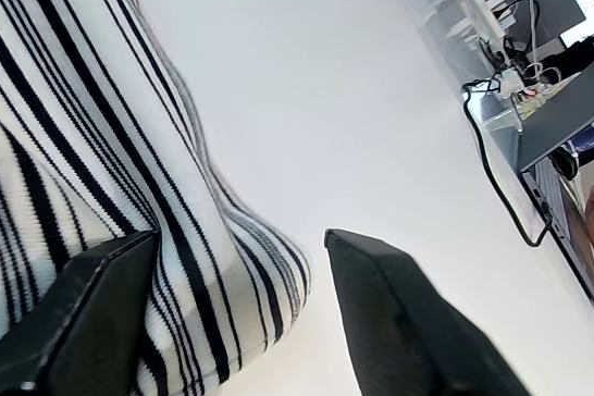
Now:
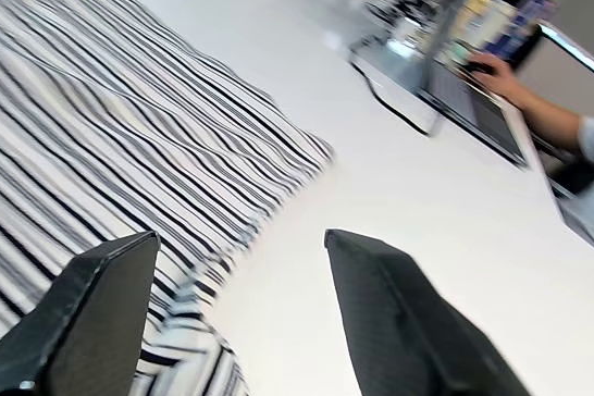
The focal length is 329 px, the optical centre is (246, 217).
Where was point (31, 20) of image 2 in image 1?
out of view
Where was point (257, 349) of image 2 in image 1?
out of view
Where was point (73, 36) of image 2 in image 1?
out of view
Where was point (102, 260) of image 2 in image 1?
on the gripper
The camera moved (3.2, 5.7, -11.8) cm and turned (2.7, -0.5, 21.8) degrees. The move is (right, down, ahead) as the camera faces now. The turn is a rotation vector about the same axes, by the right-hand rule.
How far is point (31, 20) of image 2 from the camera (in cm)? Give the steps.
Match in image 1: out of view, so can't triangulate
Estimated depth ≈ 26.1 cm
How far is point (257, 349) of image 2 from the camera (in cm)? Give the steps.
Match in image 1: out of view, so can't triangulate
Estimated depth ≈ 17.7 cm
